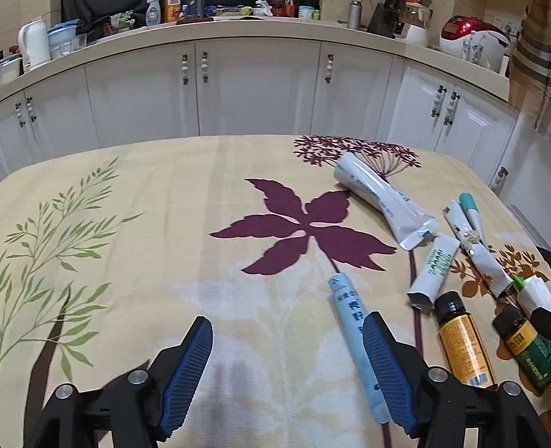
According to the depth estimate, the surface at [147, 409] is 60 mm from the camera.
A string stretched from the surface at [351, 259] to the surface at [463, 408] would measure 141 mm.
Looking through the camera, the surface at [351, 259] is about 189 mm away.
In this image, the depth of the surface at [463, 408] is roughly 51 mm.
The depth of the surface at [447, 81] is 678 mm.
